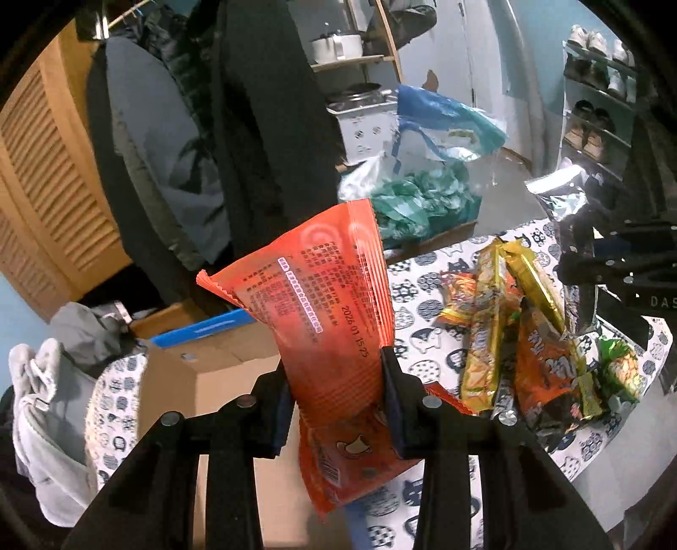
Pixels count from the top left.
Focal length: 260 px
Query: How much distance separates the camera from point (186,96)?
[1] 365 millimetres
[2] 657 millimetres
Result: 1
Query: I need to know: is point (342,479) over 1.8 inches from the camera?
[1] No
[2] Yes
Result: 2
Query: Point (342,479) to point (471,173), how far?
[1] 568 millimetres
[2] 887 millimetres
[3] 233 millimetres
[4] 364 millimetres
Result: 1
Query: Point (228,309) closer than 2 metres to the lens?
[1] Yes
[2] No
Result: 1
